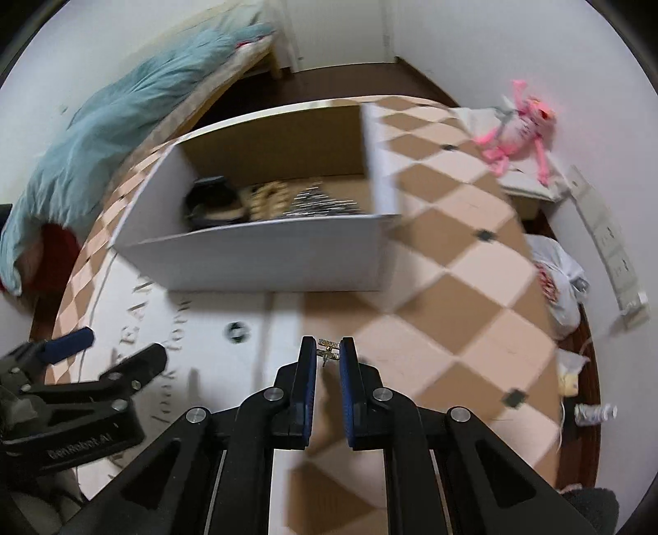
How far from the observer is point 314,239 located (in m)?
0.115

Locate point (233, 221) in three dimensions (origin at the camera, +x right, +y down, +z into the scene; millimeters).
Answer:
(-71, -44, 181)

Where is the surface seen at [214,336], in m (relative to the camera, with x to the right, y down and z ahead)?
(-0.079, 0.040, 0.163)

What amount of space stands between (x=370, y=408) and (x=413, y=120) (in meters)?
0.316

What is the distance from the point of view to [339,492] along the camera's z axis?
10.5cm

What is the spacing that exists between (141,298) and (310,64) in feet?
8.039

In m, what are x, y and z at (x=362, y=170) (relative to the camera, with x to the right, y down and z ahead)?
(0.032, -0.097, 0.209)

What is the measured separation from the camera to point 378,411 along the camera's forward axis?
6.9cm

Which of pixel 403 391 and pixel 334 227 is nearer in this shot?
pixel 334 227

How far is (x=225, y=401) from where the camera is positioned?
0.459 feet

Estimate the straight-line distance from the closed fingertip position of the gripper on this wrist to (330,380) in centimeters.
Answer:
2.4

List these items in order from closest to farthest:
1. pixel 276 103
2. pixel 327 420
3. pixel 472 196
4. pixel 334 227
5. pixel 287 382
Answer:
pixel 287 382
pixel 334 227
pixel 327 420
pixel 472 196
pixel 276 103

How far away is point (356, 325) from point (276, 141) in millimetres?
159

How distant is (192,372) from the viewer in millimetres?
152

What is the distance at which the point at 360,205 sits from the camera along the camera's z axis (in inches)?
7.70

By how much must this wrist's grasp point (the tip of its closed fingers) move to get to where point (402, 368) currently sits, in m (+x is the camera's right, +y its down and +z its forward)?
(0.043, 0.015, 0.006)

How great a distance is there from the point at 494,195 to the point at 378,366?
18.2cm

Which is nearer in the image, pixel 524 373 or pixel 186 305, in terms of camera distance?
pixel 524 373

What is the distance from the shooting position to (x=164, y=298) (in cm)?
18.5

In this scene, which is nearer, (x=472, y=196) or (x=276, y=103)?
(x=472, y=196)

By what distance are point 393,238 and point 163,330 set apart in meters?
0.194

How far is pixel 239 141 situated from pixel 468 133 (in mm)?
261

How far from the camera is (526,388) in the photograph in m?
0.112

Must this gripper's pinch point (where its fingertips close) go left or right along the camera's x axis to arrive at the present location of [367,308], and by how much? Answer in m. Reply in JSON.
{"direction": "right", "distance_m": 0.024}

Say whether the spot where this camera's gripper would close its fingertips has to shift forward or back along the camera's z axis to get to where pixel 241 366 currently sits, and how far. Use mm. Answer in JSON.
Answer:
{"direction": "forward", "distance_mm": 21}

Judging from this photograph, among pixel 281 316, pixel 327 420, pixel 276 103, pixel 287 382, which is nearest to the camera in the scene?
pixel 287 382

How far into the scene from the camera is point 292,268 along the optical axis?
141 mm
